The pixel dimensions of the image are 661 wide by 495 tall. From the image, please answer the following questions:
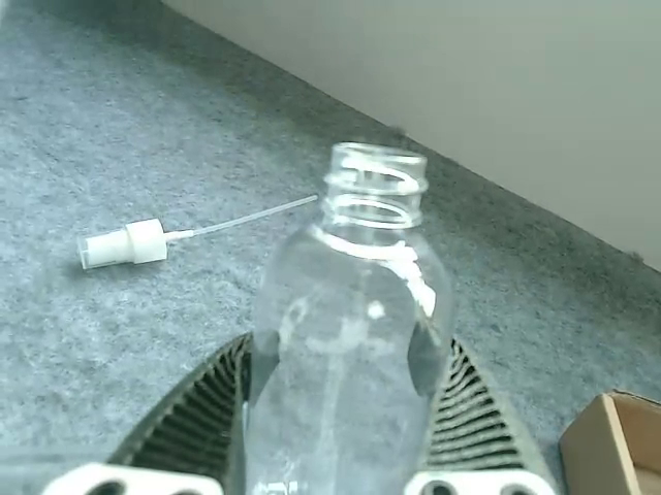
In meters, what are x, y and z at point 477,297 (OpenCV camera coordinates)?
(0.089, 0.033, 0.307)

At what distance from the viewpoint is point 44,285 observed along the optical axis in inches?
9.08

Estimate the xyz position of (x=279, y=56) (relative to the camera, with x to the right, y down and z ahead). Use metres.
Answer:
(-0.072, -0.222, 0.539)

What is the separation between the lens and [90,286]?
0.24 metres

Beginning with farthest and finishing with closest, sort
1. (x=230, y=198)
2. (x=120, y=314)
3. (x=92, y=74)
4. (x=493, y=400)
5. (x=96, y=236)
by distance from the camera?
(x=92, y=74), (x=230, y=198), (x=96, y=236), (x=120, y=314), (x=493, y=400)

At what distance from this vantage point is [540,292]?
328mm

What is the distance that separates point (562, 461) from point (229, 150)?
30.5cm

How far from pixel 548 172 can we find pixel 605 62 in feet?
0.32

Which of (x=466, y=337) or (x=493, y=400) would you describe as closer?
(x=493, y=400)

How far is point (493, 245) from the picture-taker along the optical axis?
0.36 m

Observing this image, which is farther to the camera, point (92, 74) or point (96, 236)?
point (92, 74)

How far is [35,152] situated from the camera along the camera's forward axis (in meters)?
0.31

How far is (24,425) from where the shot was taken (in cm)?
17.9

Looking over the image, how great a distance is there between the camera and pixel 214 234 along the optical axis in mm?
291

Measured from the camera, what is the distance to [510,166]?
432mm

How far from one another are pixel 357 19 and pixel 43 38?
0.30 metres

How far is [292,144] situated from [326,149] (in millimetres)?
31
